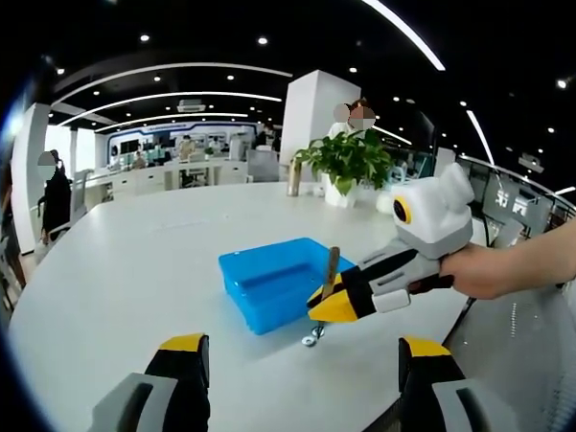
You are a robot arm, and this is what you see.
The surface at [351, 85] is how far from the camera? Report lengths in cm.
270 cm

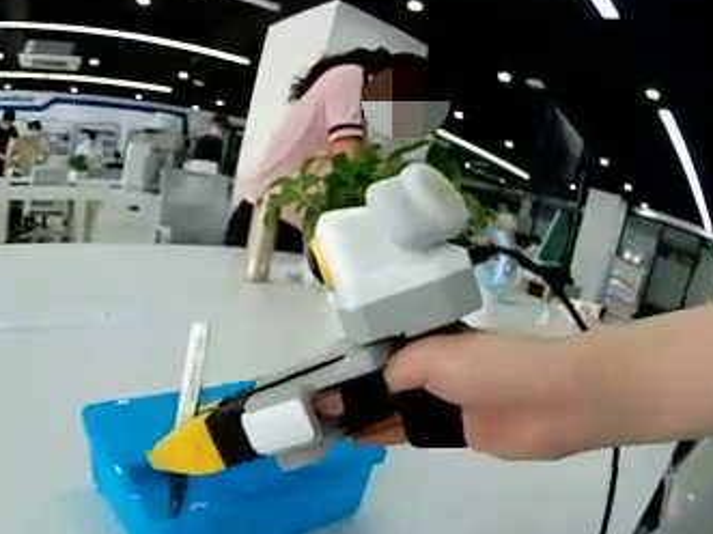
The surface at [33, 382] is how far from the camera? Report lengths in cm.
33 cm

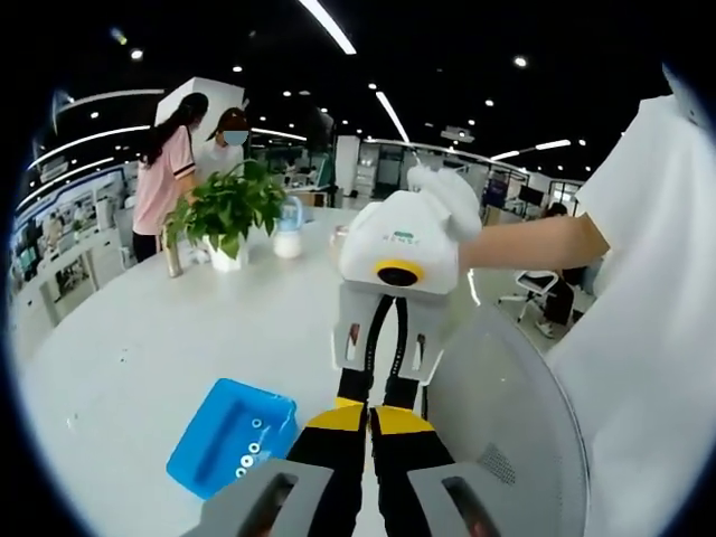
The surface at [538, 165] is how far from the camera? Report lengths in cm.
391 cm

